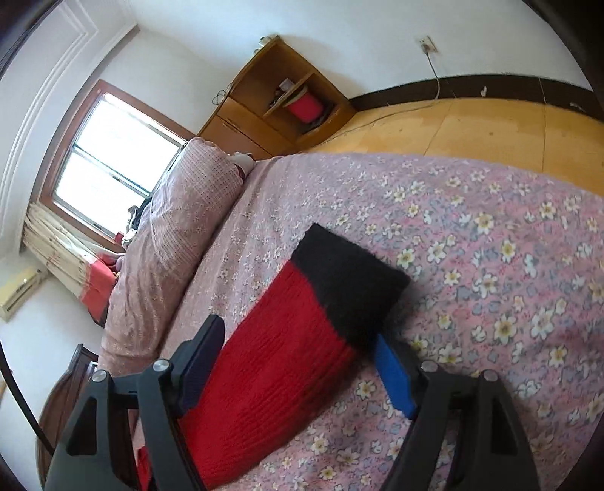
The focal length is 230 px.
Query: How much distance lies between point (290,175) and point (213,282), point to point (centimeters)? Number only.
Result: 19.4
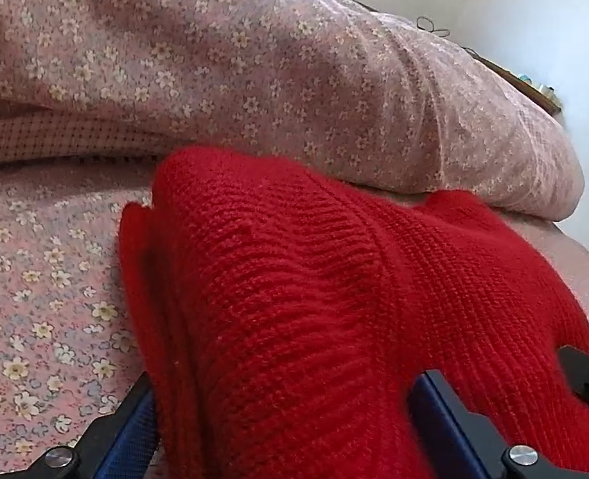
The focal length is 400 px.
Query: How much distance lies between point (337,378) and point (329,233), point to point (centimeters)? Number only.
Result: 5.3
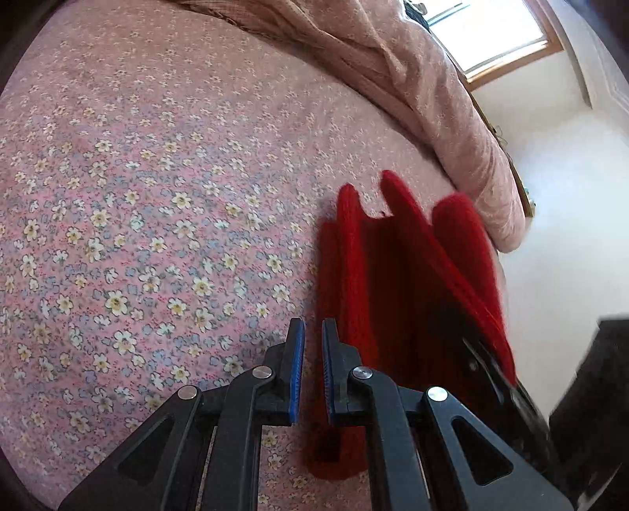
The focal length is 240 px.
Query: How much distance lies between point (376,157) and point (317,374), point to point (centimeters)? Number only.
Result: 25.5
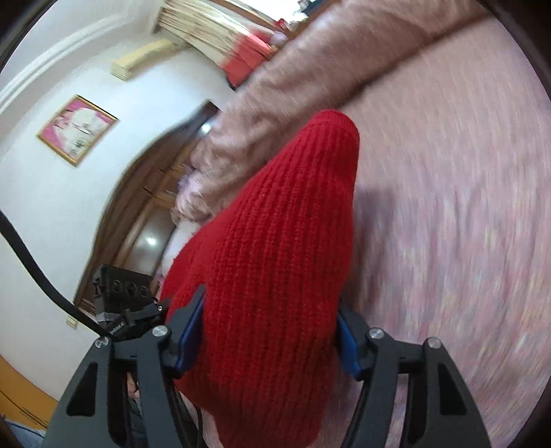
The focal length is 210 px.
Query: How much distance lies between point (377,106) and point (96,150), point to point (centimeters)? Number only.
Result: 185.5
